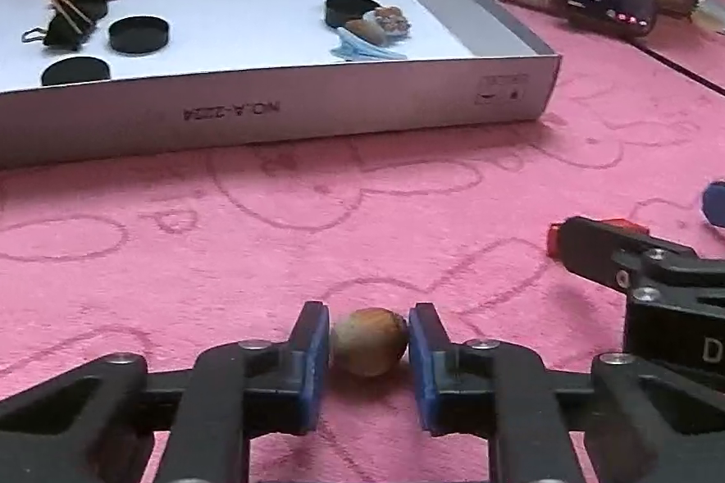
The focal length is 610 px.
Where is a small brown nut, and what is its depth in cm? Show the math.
Position in the image: (368, 342)
Opposite edges: (369, 307), (369, 377)
Size in pixels = 377 - 307 = 70 px
Real size ≈ 1.9 cm
Depth = focal length · real size / size in pixels = 610 · 1.9 / 70 = 16.6 cm
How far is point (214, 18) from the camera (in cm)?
34.2
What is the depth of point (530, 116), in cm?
29.0
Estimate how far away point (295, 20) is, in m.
0.352
